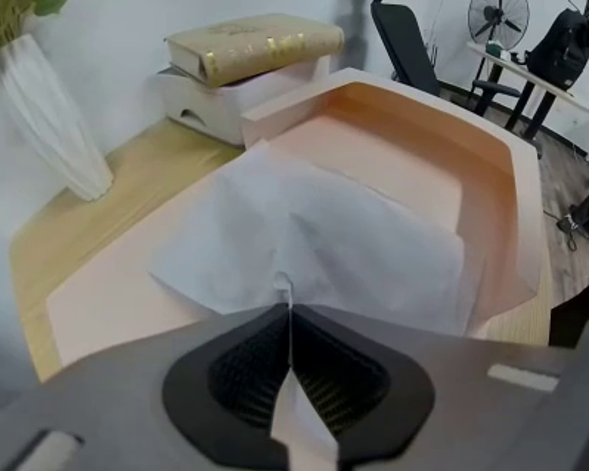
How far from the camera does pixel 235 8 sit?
0.300m

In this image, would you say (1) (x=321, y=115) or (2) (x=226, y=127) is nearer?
(2) (x=226, y=127)

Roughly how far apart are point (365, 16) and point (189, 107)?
1031 mm

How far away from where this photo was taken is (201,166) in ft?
0.882

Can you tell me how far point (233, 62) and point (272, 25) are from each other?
0.118 meters

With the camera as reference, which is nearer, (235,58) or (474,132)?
(235,58)

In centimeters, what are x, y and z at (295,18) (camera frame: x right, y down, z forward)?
(0.5, -35.5, 26.5)

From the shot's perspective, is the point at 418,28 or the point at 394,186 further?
the point at 418,28

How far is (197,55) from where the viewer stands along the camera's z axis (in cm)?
17.7

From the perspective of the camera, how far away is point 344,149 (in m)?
0.280

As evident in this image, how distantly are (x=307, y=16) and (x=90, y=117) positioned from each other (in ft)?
2.059

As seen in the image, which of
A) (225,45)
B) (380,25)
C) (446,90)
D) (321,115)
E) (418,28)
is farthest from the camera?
(446,90)

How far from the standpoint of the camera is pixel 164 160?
276mm

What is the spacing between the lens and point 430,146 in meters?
0.266

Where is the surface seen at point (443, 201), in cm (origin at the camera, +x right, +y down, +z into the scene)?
(16.8, -3.4, 22.3)

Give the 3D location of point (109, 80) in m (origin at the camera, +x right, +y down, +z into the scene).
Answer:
(-0.280, -0.222, 0.223)

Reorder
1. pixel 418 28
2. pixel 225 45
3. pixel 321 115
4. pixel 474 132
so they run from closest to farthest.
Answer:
pixel 225 45 → pixel 474 132 → pixel 321 115 → pixel 418 28

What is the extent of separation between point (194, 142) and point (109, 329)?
0.263m

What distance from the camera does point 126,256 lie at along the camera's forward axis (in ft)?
0.658

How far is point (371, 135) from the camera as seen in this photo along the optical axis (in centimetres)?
28.9

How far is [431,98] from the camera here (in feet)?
0.830

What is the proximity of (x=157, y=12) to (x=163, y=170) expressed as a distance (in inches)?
10.43

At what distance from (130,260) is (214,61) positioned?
0.226 metres
